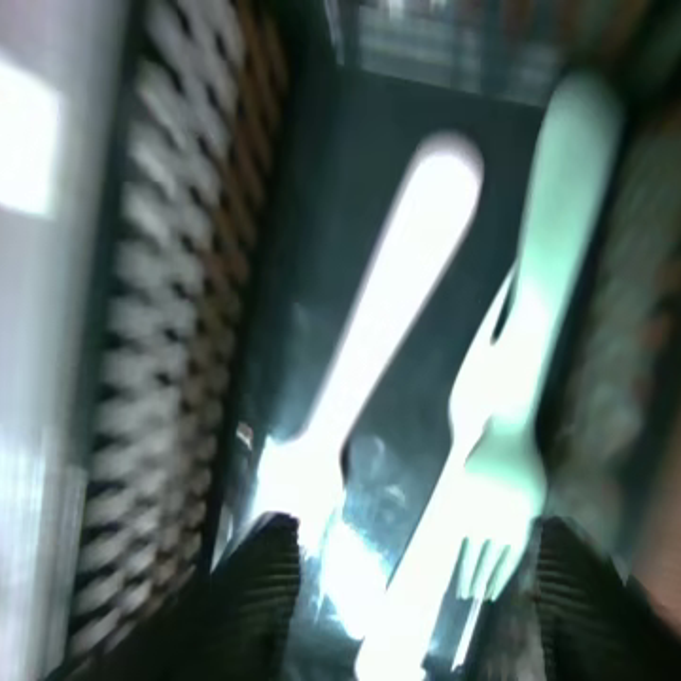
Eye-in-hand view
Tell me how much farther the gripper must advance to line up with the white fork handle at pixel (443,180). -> 11.7cm
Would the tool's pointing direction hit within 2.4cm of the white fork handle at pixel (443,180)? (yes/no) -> no
